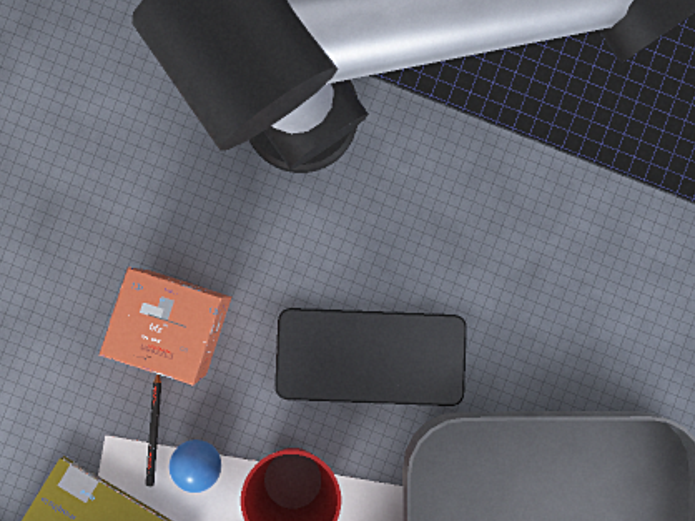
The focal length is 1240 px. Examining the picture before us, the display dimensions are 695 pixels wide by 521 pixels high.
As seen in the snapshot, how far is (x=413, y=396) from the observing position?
40.80 inches

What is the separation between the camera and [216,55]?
604mm

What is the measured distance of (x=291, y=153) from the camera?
0.932 metres

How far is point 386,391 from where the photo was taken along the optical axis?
1.036 meters

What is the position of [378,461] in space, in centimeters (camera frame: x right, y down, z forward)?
(2.6, 16.9, 104.2)

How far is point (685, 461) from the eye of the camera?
104.7cm

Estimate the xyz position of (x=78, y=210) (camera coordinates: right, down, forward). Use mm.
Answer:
(-225, -42, 1040)

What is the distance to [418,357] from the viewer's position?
1.037m

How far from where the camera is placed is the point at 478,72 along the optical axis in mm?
1867

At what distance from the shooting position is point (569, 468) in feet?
3.425

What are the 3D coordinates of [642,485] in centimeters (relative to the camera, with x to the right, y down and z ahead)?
(24.8, 18.9, 104.5)

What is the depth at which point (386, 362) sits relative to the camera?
1.036m
